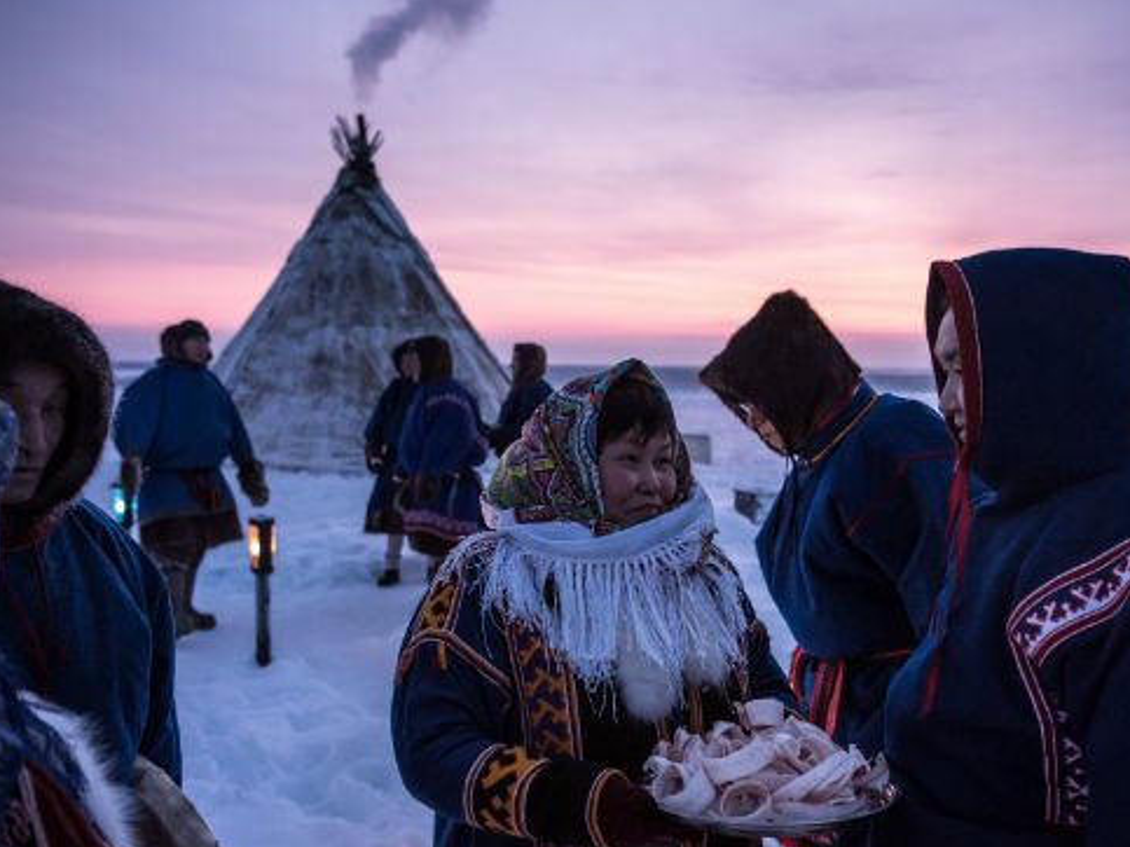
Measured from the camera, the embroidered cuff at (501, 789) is 167.3 centimetres away.
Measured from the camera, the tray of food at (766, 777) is 163.1 centimetres away.
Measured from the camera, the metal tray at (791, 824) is 156.0 centimetres away.
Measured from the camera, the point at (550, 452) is 201.3 centimetres away.
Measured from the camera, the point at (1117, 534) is 142.9 centimetres away.
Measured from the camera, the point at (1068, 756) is 150.3 centimetres away.
